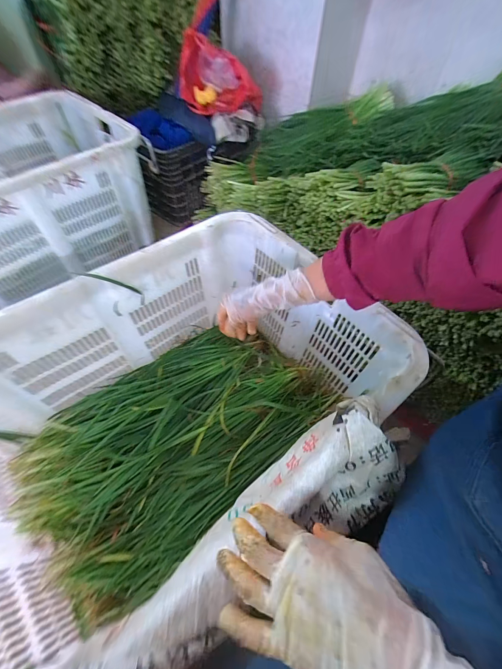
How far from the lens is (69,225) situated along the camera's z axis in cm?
77.5

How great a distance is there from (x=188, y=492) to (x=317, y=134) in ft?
3.50

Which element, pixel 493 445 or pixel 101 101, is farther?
pixel 101 101

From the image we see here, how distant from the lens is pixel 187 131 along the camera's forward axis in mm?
909

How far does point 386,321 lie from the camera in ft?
1.46

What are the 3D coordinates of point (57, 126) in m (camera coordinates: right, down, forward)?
(-0.618, -0.666, 0.908)

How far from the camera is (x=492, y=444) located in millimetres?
273

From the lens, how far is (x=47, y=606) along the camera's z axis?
41.7 cm

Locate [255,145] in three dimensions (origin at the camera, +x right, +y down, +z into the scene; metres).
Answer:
(0.017, -0.691, 1.033)

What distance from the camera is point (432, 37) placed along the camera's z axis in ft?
2.39

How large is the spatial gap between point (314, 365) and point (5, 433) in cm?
64.4

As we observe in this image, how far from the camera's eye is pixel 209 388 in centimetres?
64.2

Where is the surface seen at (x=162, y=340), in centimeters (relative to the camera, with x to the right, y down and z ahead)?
(-21.5, 1.5, 69.0)

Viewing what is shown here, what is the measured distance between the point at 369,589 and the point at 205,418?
447mm

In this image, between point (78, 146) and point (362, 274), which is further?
point (78, 146)

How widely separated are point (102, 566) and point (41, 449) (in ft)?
0.86

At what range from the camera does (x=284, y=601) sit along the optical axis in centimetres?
19.0

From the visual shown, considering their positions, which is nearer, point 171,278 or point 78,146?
point 171,278

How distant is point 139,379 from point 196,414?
0.503 ft

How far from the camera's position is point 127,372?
664 millimetres

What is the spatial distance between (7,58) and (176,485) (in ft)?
4.84

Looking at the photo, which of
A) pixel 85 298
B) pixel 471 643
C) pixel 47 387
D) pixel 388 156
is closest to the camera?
pixel 471 643

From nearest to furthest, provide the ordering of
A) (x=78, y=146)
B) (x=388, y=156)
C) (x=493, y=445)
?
1. (x=493, y=445)
2. (x=388, y=156)
3. (x=78, y=146)
